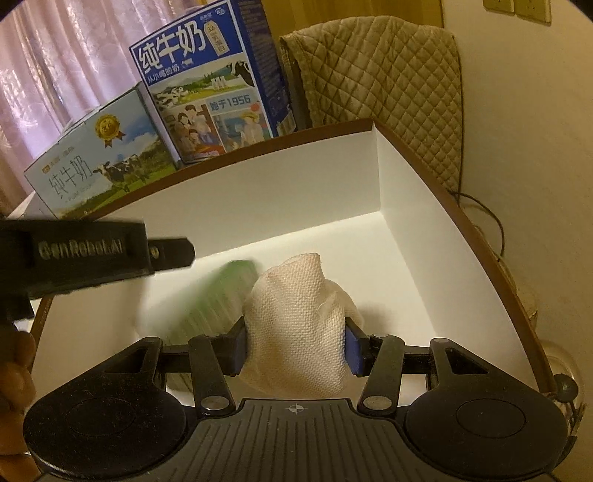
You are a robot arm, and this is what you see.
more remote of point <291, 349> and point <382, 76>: Point <382, 76>.
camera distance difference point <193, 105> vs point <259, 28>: 3.3 inches.
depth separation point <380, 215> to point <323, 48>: 4.0 inches.
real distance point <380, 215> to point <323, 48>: 14.0 inches.
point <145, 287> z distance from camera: 12.6 inches.
